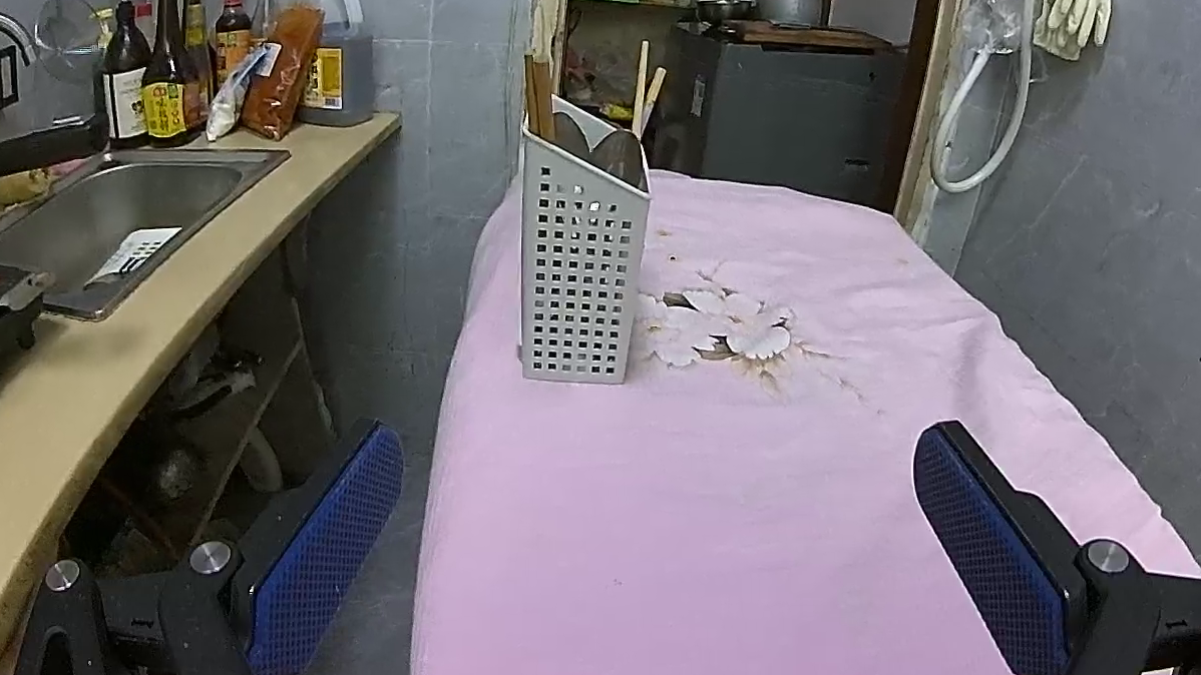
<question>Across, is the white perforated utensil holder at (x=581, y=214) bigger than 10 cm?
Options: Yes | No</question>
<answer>No</answer>
